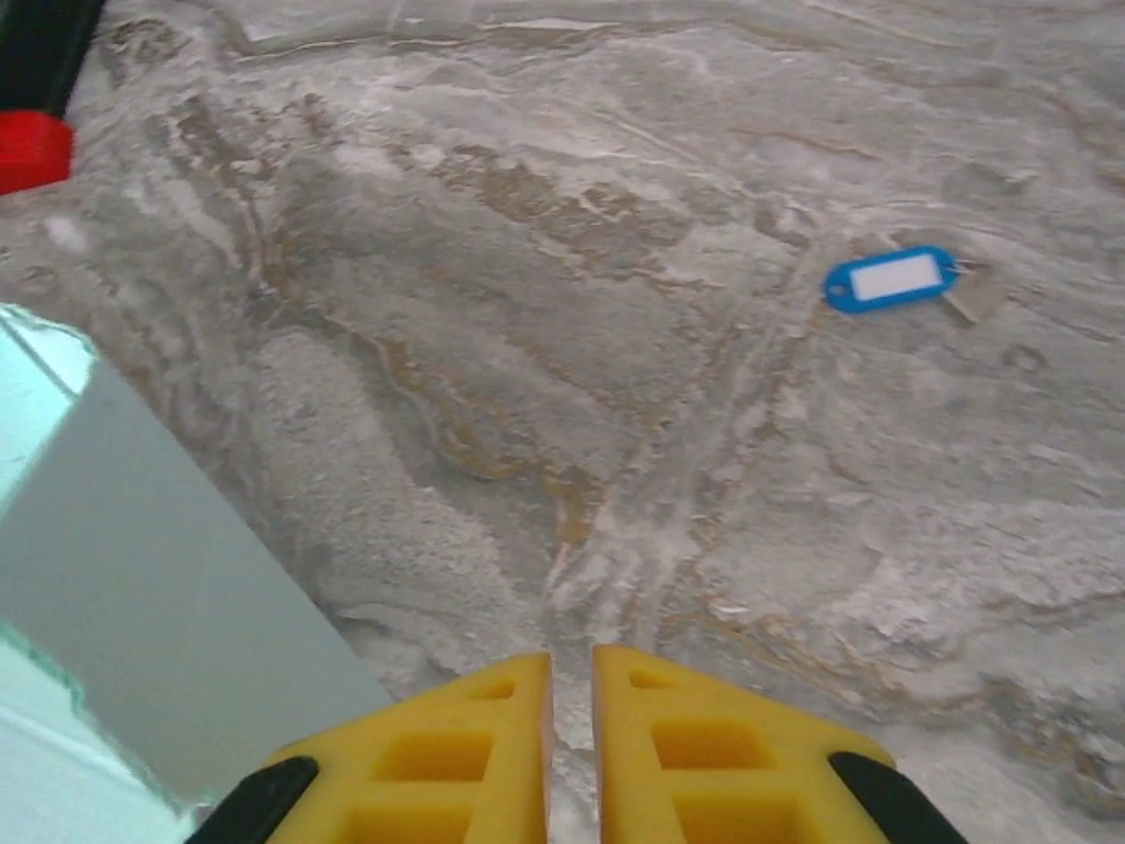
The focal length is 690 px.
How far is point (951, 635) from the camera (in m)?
0.229
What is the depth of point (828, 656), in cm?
23.2
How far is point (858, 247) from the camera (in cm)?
27.9
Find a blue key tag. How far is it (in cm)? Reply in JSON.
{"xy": [916, 273], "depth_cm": 26.5}
